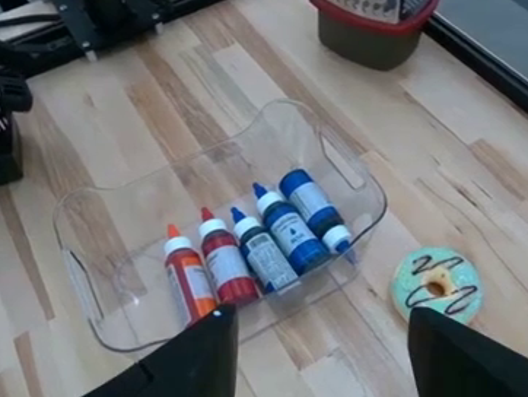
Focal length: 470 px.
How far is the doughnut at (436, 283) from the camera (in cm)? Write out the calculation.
Physical span ≈ 8.2 cm
Opposite edges: (391, 282), (481, 287)
Span in pixels = √((481 − 391)² + (287 − 282)²) = 90 px
Depth = focal length × physical span / span in pixels = 470 × 8.2 / 90 = 42.8 cm
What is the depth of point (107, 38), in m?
0.67
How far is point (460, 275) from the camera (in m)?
0.44
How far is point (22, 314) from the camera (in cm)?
47.6
